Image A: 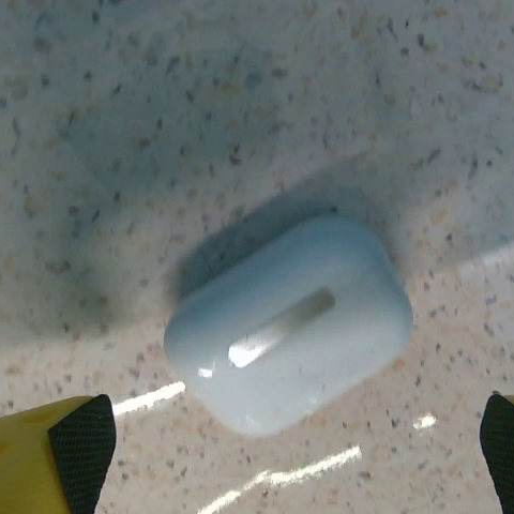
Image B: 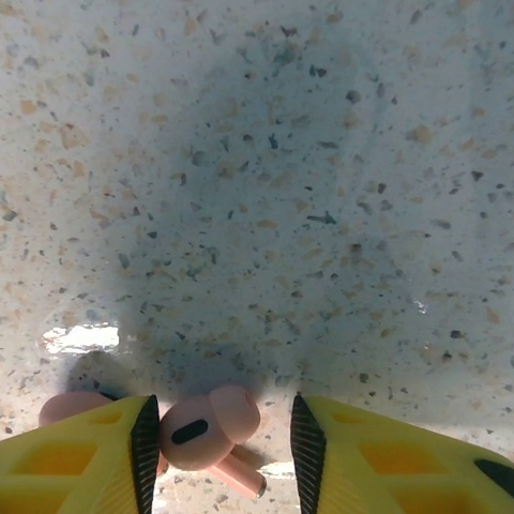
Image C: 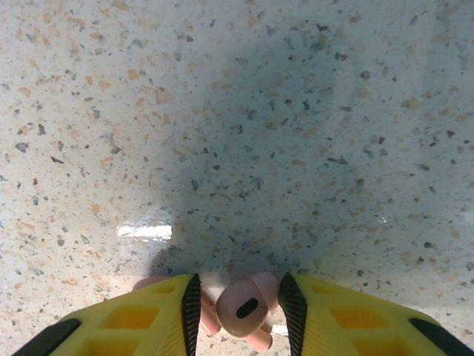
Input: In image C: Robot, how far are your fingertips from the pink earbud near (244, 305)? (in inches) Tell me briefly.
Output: Estimated at 0.3 in.
